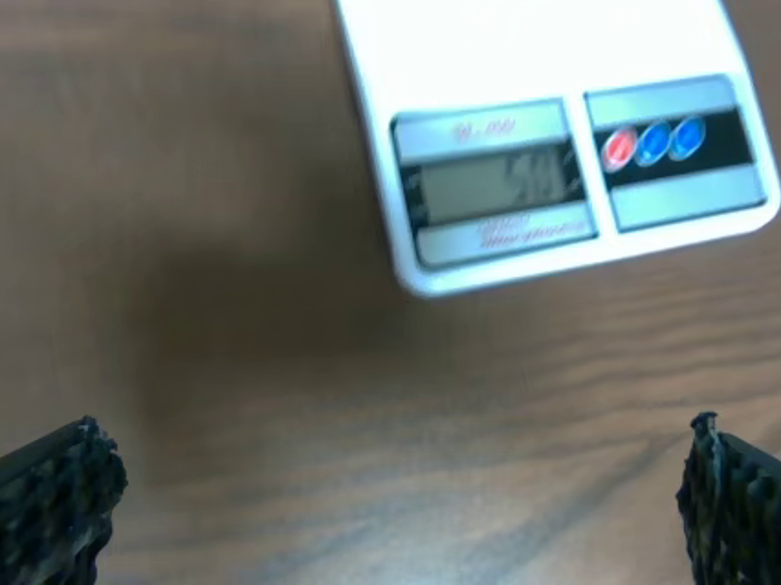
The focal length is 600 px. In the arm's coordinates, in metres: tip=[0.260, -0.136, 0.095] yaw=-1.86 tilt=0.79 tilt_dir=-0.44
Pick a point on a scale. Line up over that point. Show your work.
Scale: at (571, 147)
Where the gripper would land: (353, 459)
Error right in the image ≈ 0.072 m
Error up in the image ≈ 0.108 m
Image right, in the arm's axes = (cos(yaw), sin(yaw)) = (cos(-1.86), sin(-1.86)) = (-0.285, -0.958)
Image up, in the arm's axes = (-sin(yaw), cos(yaw)) = (0.958, -0.285)
Move = error right × image right + error up × image up = 0.072 × (-0.285, -0.958) + 0.108 × (0.958, -0.285) = (0.083, -0.100) m
New position = tip + move = (0.260, -0.136) + (0.083, -0.100) = (0.343, -0.236) m
Distance to move = √(0.083² + (-0.100)²) = 0.130 m
Already lined up (within 0.02 m)? 0.130 ≥ 0.02, so no
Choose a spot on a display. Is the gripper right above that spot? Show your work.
Display: at (508, 182)
Where the gripper would land: (353, 459)
Error right in the image ≈ 0.049 m
Error up in the image ≈ 0.094 m
Image right, in the arm's axes = (cos(yaw), sin(yaw)) = (cos(-1.86), sin(-1.86)) = (-0.285, -0.958)
Image up, in the arm's axes = (-sin(yaw), cos(yaw)) = (0.958, -0.285)
Move = error right × image right + error up × image up = 0.049 × (-0.285, -0.958) + 0.094 × (0.958, -0.285) = (0.076, -0.074) m
New position = tip + move = (0.260, -0.136) + (0.076, -0.074) = (0.336, -0.210) m
Distance to move = √(0.076² + (-0.074)²) = 0.106 m
Lined up (within 0.02 m)? 0.106 ≥ 0.02, so no
